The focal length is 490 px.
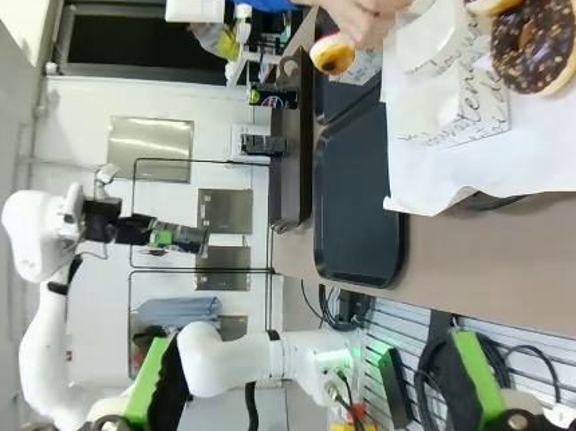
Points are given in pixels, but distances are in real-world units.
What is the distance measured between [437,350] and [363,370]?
0.332m

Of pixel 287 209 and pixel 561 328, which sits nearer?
pixel 561 328

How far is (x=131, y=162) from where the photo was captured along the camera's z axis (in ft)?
11.049

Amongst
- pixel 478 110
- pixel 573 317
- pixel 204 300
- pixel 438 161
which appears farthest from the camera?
pixel 204 300

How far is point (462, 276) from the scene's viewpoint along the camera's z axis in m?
0.455

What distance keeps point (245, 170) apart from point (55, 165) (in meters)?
1.415

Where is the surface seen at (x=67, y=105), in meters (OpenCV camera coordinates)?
(-1.630, -0.807, 3.270)

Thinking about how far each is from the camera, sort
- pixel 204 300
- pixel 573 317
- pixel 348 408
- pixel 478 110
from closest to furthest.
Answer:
1. pixel 573 317
2. pixel 478 110
3. pixel 348 408
4. pixel 204 300

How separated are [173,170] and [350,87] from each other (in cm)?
284.5

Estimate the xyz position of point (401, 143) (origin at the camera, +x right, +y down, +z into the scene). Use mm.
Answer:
(119, -75, 498)

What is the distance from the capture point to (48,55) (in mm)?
3232

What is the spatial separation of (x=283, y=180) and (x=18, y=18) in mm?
2985

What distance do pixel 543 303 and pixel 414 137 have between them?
204 mm

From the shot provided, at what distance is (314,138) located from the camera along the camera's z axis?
943 mm

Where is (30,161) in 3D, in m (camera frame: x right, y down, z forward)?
(-1.873, -0.384, 3.170)

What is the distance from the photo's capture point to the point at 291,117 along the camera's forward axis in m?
1.061

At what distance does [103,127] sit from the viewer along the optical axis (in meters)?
3.333

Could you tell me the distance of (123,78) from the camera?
3.388m

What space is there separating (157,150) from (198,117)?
1.300 feet

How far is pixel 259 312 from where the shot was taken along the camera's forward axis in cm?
344.3

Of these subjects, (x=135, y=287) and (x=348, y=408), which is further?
(x=135, y=287)

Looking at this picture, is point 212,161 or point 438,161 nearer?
point 438,161

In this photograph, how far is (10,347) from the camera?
276.4 centimetres
